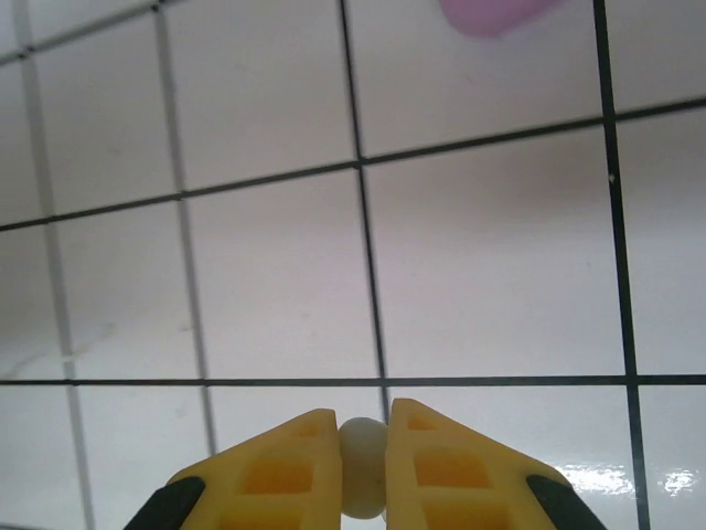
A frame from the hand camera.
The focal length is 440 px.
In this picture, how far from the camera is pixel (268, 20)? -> 20.5 centimeters
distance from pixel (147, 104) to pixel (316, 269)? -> 13.1 centimeters
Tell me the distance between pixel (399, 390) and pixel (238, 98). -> 16.0 centimeters
